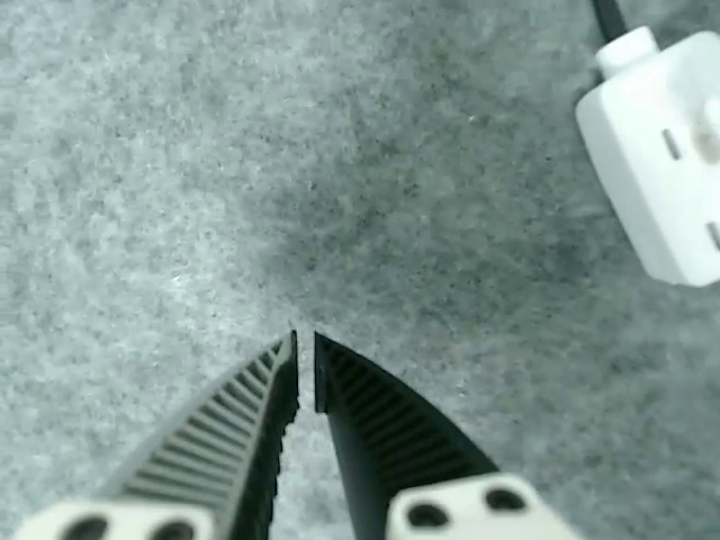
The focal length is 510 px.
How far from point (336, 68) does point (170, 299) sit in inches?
3.01

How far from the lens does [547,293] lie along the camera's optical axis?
12.9cm

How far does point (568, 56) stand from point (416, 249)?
58mm

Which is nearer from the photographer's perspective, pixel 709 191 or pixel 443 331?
pixel 709 191

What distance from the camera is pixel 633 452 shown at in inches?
5.18

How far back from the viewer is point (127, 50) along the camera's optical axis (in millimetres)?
134

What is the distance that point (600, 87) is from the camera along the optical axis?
0.111 m

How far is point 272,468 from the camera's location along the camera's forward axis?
94mm

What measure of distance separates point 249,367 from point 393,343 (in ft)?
0.143

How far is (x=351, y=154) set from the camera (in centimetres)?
13.1

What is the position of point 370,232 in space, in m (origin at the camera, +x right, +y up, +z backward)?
(0.003, 0.010, -0.133)

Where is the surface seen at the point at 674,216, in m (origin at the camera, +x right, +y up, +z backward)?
(0.067, 0.011, -0.107)

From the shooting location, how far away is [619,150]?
111mm

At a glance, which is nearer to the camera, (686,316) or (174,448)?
(174,448)

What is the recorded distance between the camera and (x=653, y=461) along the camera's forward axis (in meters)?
0.131

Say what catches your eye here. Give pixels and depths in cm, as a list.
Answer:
- socket (658, 147): 10.7 cm

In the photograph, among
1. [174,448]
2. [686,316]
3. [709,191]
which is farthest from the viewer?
[686,316]

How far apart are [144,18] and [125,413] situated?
0.355 feet
